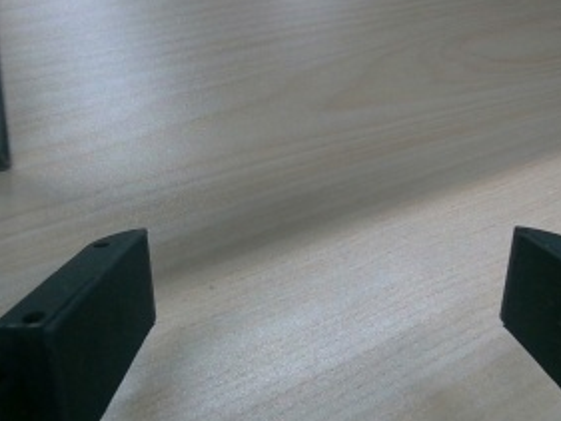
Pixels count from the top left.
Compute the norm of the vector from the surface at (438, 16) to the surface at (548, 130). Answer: Roughly 13.8 centimetres in a straight line.
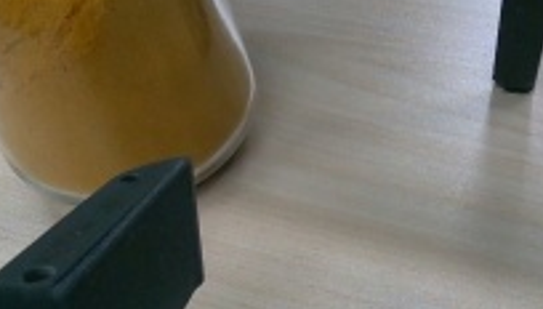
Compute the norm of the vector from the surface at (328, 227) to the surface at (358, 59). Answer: Roughly 7.2 centimetres in a straight line.
